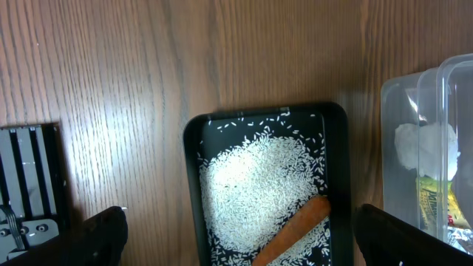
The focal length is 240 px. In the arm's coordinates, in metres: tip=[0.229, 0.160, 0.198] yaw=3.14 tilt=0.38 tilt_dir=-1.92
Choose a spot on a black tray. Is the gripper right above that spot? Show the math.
Black tray: pixel (191, 185)
Going straight down, the gripper lands at: (215, 143)
Offset right in the image ≈ -0.031 m
Offset up in the image ≈ -0.051 m
Image right, in the arm's axes = (cos(yaw), sin(yaw)) = (cos(3.14), sin(3.14)) = (-1.000, 0.002)
Image up, in the arm's axes = (-sin(yaw), cos(yaw)) = (-0.002, -1.000)
Move = offset right × image right + offset up × image up = -0.031 × (-1.000, 0.002) + (-0.051) × (-0.002, -1.000) = (0.031, 0.051) m
Target = tip + move = (0.229, 0.160) + (0.031, 0.051) = (0.260, 0.211) m
Distance to move = √(0.031² + 0.051²) = 0.060 m
Lined up (within 0.02 m)? 0.060 ≥ 0.02, so no
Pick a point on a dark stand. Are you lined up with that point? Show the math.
Dark stand: pixel (29, 185)
Going straight down, the gripper lands at: (215, 143)
Offset right in the image ≈ -0.206 m
Offset up in the image ≈ -0.042 m
Image right, in the arm's axes = (cos(yaw), sin(yaw)) = (cos(3.14), sin(3.14)) = (-1.000, 0.002)
Image up, in the arm's axes = (-sin(yaw), cos(yaw)) = (-0.002, -1.000)
Move = offset right × image right + offset up × image up = -0.206 × (-1.000, 0.002) + (-0.042) × (-0.002, -1.000) = (0.206, 0.042) m
Target = tip + move = (0.229, 0.160) + (0.206, 0.042) = (0.435, 0.202) m
Distance to move = √(0.206² + 0.042²) = 0.210 m
Lined up (within 0.02 m)? 0.210 ≥ 0.02, so no
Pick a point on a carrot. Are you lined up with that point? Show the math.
Carrot: pixel (295, 227)
Going straight down, the gripper lands at: (215, 143)
Offset right in the image ≈ 0.100 m
Offset up in the image ≈ -0.106 m
Image right, in the arm's axes = (cos(yaw), sin(yaw)) = (cos(3.14), sin(3.14)) = (-1.000, 0.002)
Image up, in the arm's axes = (-sin(yaw), cos(yaw)) = (-0.002, -1.000)
Move = offset right × image right + offset up × image up = 0.100 × (-1.000, 0.002) + (-0.106) × (-0.002, -1.000) = (-0.100, 0.106) m
Target = tip + move = (0.229, 0.160) + (-0.100, 0.106) = (0.129, 0.266) m
Distance to move = √((-0.100)² + 0.106²) = 0.146 m
Lined up (within 0.02 m)? 0.146 ≥ 0.02, so no
